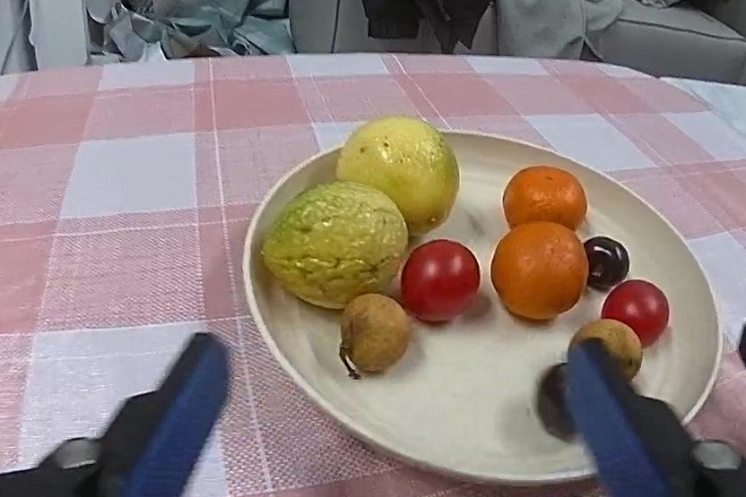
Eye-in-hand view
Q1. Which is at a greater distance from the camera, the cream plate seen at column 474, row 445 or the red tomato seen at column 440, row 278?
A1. The red tomato.

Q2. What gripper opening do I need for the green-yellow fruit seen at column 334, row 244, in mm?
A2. 49 millimeters.

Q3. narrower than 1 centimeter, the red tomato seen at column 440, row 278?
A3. Nope.

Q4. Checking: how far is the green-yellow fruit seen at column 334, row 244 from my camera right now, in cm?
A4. 19.1 centimeters.

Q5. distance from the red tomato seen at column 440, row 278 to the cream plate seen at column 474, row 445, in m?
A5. 0.063 meters.

